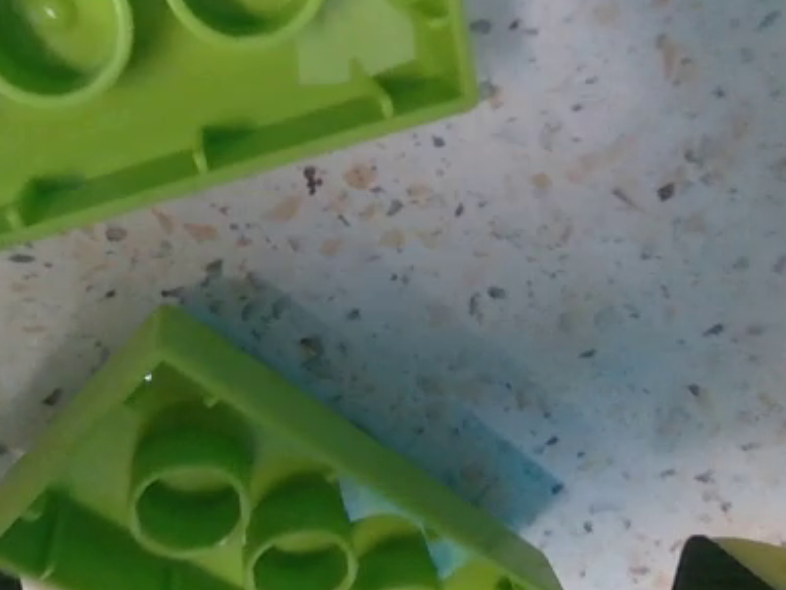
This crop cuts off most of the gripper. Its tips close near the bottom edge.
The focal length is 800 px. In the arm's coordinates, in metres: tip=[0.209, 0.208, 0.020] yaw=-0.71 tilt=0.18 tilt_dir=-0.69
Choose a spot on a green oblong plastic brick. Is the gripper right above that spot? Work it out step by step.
Green oblong plastic brick: pixel (297, 554)
Where the gripper would land: (345, 574)
Error right in the image: about -0.004 m
Error up in the image: about 0.000 m
Image right, in the arm's axes = (cos(yaw), sin(yaw)) = (cos(-0.71), sin(-0.71)) = (0.758, -0.652)
Image up, in the arm's axes = (-sin(yaw), cos(yaw)) = (0.652, 0.758)
Move = error right * image right + error up * image up = -0.004 * (0.758, -0.652) + 0.000 * (0.652, 0.758) = (-0.003, 0.003) m
Target = tip + move = (0.209, 0.208) + (-0.003, 0.003) = (0.206, 0.211) m
Distance to move = sqrt((-0.003)^2 + 0.003^2) = 0.004 m
Lined up (within 0.02 m)? 0.004 < 0.02, so yes
